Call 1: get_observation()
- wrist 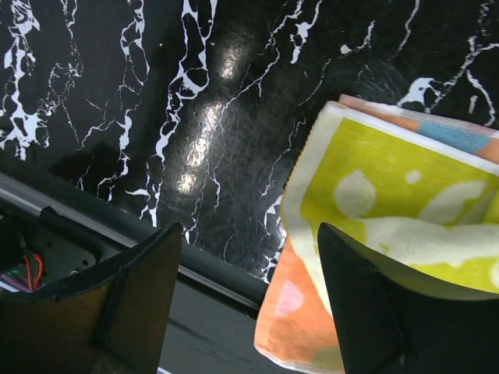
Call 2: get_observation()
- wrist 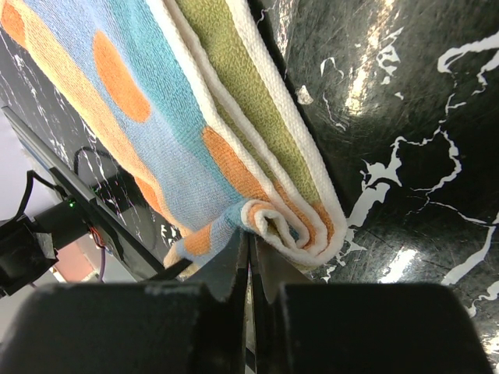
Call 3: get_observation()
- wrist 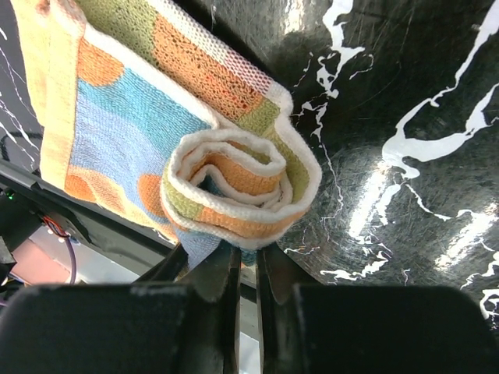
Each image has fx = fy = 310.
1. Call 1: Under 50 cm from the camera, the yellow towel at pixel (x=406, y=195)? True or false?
true
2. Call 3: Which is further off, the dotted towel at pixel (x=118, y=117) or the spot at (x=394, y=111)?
the dotted towel at pixel (x=118, y=117)
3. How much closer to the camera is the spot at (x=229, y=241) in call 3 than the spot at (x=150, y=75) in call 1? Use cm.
12.8 cm
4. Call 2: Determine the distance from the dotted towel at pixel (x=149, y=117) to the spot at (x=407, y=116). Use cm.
11.9 cm
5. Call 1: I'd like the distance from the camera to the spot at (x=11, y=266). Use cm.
29.4 cm
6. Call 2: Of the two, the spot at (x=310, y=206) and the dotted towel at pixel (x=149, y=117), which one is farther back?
the dotted towel at pixel (x=149, y=117)
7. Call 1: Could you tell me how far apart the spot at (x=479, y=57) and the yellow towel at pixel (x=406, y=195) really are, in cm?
9.7 cm
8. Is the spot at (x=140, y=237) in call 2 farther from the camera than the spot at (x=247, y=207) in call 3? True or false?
true
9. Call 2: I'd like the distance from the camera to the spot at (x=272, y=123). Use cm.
11.0 cm
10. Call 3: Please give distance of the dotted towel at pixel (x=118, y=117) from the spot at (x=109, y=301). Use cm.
12.4 cm
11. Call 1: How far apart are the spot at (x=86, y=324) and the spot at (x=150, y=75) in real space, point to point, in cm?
20.9 cm
